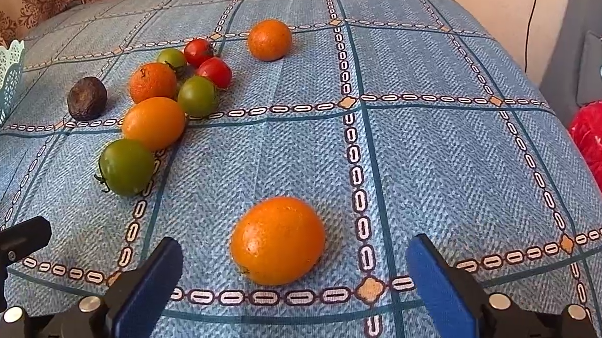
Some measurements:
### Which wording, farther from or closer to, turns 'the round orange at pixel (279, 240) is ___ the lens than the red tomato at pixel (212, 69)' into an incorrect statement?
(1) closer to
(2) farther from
2

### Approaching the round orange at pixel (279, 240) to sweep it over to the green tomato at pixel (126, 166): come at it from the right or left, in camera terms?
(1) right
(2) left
1

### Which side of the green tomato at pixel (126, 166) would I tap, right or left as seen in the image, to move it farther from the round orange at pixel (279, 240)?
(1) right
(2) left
1

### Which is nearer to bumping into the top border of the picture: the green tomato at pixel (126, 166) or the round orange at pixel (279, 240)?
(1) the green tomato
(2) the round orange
1

